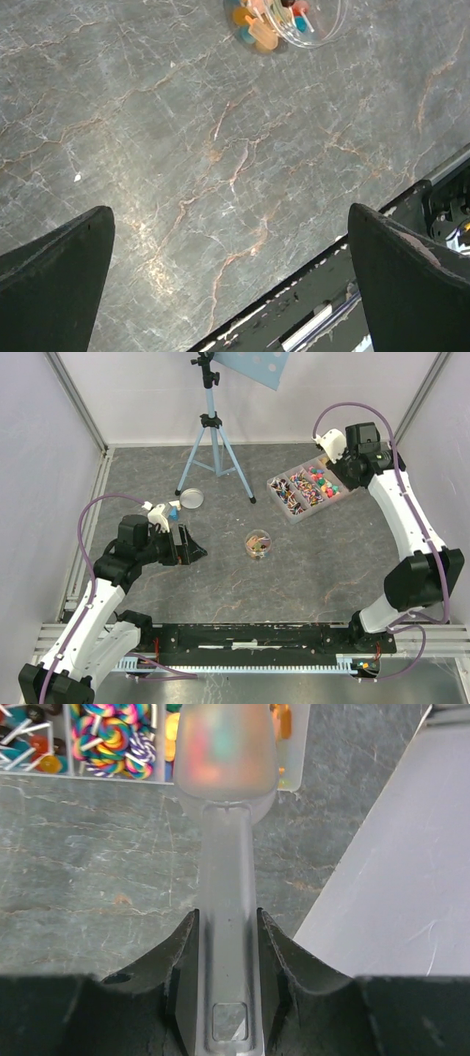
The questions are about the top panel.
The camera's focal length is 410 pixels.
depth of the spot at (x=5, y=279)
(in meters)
Roughly 0.083 meters
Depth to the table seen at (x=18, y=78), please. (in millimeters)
Roughly 240 millimeters
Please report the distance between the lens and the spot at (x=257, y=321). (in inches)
Roughly 14.2 inches
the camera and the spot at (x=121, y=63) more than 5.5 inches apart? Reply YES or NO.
YES
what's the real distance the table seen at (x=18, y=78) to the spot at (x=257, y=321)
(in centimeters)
Roughly 26.9 centimeters
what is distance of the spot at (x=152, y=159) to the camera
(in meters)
Roughly 0.293 meters
